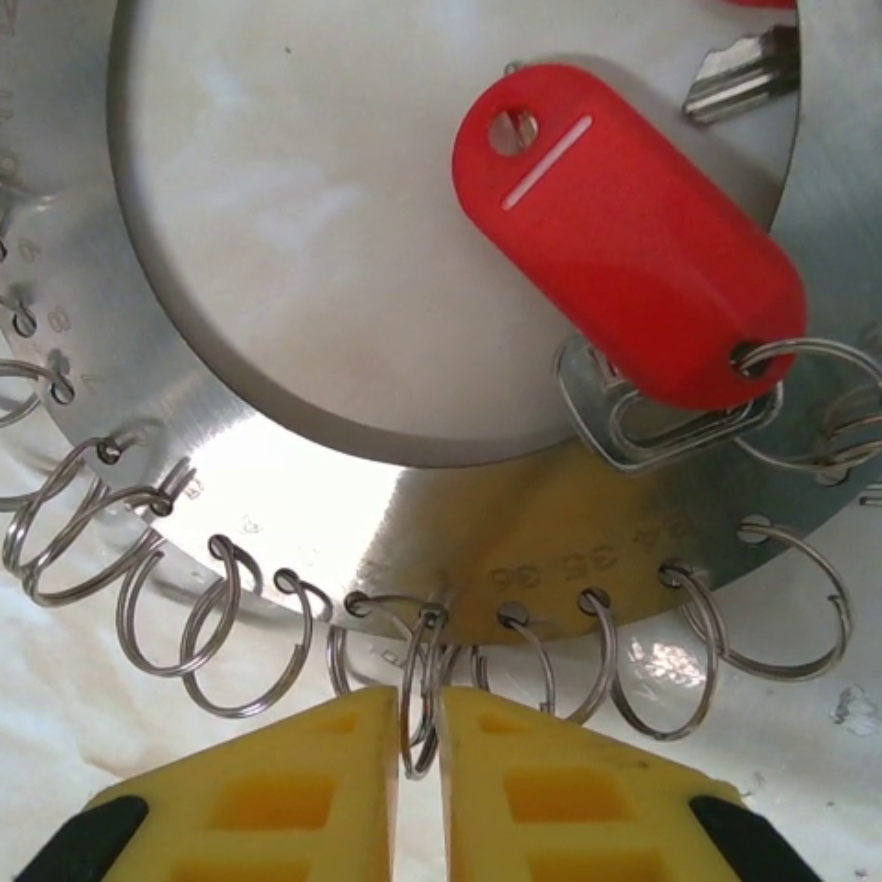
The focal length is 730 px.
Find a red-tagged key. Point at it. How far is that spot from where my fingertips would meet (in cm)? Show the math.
Where the fingertips would meet: at (420, 721), depth: about 9.3 cm
Red-tagged key: at (669, 280), depth: about 8.3 cm
Forward = object depth - fingertip depth = 8.3 - 9.3 = -1.0 cm
Right of the fingertips: about 2.9 cm
Down from the fingertips: about -5.5 cm
Total distance = sqrt(forward^2 + right^2 + down^2) = sqrt((-1.0)^2 + 2.9^2 + (-5.5)^2) = 6.3 cm
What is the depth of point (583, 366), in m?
0.098
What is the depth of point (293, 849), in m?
0.058
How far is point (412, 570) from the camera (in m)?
0.109
